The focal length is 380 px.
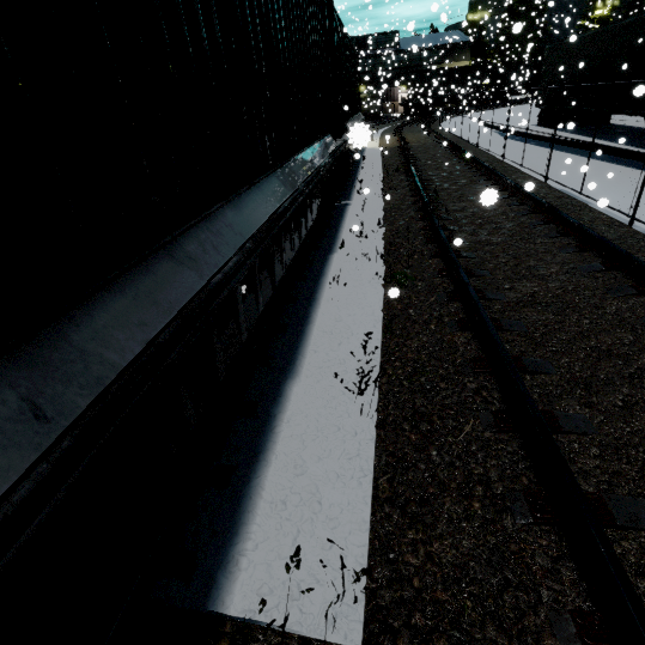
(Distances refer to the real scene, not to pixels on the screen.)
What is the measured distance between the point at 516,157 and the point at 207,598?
1749 centimetres

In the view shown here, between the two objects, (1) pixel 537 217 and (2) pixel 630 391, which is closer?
(2) pixel 630 391

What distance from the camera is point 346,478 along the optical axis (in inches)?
106

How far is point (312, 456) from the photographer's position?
111 inches

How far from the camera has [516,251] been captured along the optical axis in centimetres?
596

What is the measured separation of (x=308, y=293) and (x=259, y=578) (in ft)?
11.9

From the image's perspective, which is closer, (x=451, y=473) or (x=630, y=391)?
(x=451, y=473)

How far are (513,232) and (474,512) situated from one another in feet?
18.7

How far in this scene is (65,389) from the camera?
1173 millimetres

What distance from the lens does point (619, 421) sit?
112 inches

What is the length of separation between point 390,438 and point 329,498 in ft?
2.39

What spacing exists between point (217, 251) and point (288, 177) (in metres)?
2.20

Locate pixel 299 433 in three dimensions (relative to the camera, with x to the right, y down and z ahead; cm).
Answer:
(-18, 89, 301)

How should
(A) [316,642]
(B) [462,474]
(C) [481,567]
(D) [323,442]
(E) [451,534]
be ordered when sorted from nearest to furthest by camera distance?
(A) [316,642] → (C) [481,567] → (E) [451,534] → (B) [462,474] → (D) [323,442]

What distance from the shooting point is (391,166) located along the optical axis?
14.5 m

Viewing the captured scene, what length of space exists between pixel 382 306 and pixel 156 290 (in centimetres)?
359

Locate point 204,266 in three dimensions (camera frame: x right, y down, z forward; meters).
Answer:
(-0.64, -0.30, 2.09)

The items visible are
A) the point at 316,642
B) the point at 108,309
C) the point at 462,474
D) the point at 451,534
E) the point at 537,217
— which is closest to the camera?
the point at 108,309

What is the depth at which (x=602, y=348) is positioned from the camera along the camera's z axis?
143 inches

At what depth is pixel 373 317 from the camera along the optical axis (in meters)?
4.70

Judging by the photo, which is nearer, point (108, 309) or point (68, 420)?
point (68, 420)

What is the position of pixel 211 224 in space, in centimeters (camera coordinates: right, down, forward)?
(-69, -60, 238)

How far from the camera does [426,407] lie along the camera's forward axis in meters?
3.21
